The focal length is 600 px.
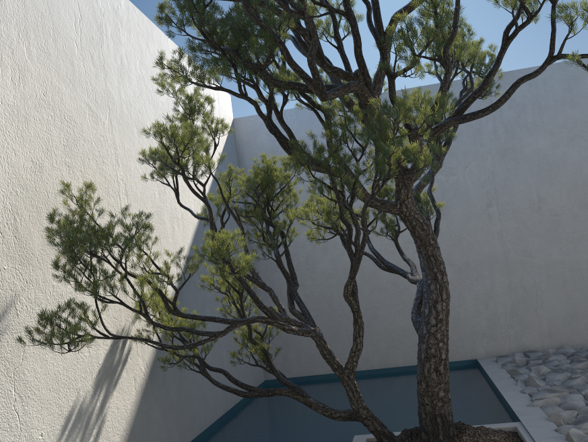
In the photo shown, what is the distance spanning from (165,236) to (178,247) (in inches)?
8.7

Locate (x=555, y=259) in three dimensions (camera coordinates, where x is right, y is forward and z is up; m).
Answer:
(2.52, 5.66, -0.37)

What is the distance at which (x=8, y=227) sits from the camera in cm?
251

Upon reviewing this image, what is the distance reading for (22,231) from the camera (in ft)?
8.53

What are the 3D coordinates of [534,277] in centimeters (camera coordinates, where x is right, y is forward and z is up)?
(233, 568, -55)

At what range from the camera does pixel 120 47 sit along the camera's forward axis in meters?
3.87

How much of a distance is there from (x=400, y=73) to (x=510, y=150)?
3.61 m

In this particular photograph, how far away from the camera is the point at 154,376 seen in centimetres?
362

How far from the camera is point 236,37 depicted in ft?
8.34

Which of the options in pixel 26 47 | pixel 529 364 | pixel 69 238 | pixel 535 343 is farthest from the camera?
pixel 535 343

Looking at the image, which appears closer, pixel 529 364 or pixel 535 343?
pixel 529 364

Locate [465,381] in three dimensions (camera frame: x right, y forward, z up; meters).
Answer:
(1.46, 4.99, -1.37)

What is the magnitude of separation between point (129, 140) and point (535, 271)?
3.98m

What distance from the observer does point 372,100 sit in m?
2.27

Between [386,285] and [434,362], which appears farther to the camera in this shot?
[386,285]

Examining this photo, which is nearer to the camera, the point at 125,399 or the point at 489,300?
the point at 125,399

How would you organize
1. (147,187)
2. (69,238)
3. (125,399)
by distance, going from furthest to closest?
(147,187)
(125,399)
(69,238)

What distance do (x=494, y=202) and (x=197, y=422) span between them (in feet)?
11.5

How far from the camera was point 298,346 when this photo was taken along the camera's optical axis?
19.9 feet

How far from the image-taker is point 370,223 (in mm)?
3842

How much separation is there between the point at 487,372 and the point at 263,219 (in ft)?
8.64

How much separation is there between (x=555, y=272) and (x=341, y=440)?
3.08m

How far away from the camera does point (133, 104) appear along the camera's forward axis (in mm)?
3935
